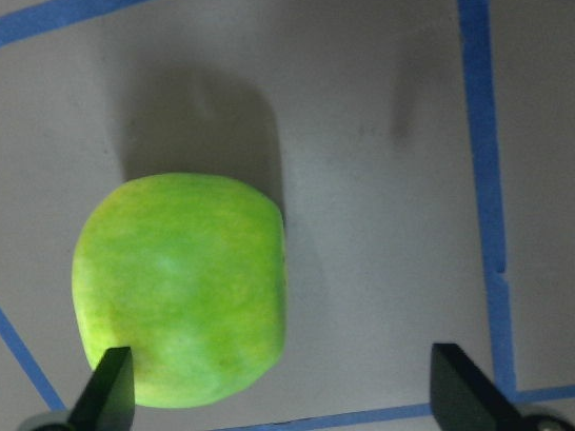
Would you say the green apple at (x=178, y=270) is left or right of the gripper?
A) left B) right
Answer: A
